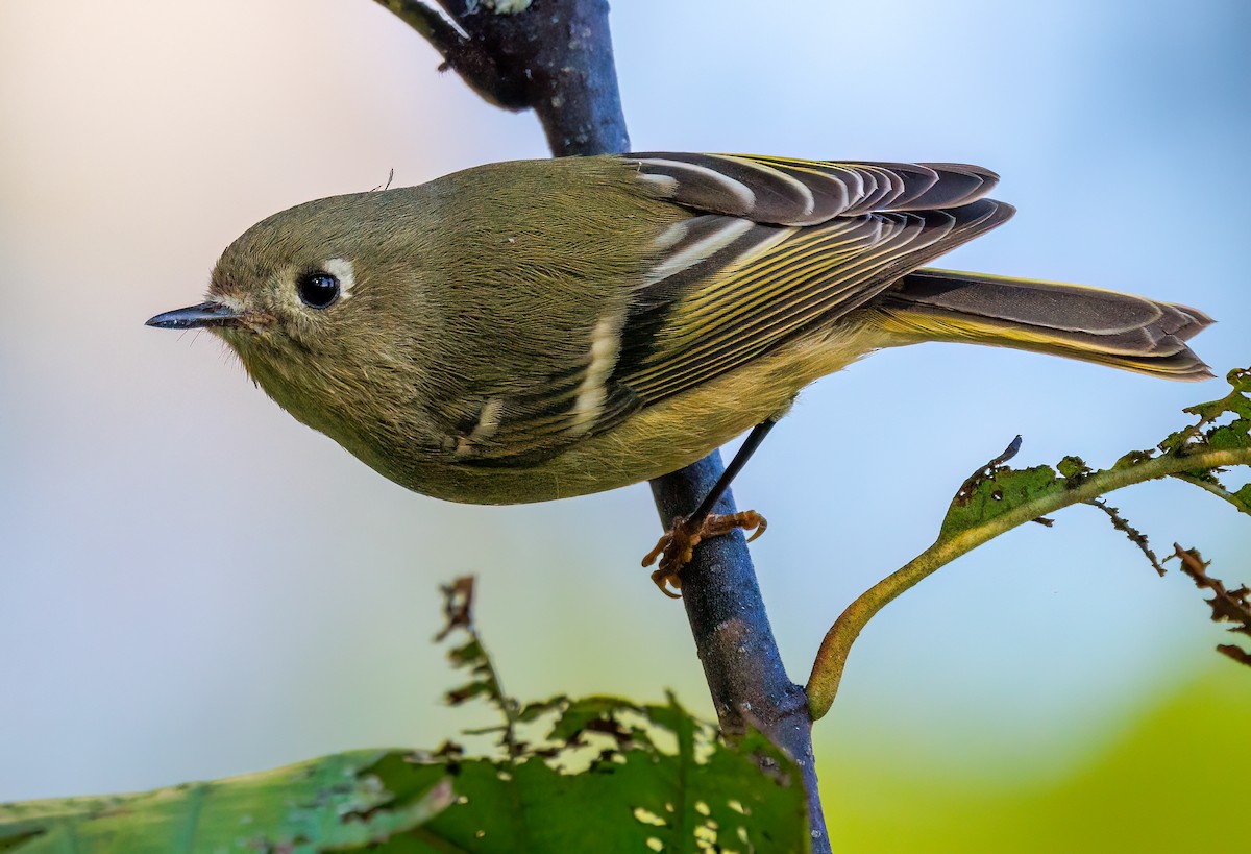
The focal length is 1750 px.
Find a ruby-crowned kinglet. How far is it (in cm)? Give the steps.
Position in the image: (620, 312)
Endpoints: (155, 319), (1199, 312)
Span in the image = √((1199 - 155)² + (319 - 312)²) = 1044 px
True span ≈ 9.4 cm
Distance from the camera = focal length × true span / span in the image = 1750 × 9.4 / 1044 = 15.8 cm
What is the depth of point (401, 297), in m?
0.156
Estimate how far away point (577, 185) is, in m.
0.159
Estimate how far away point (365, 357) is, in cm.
15.5
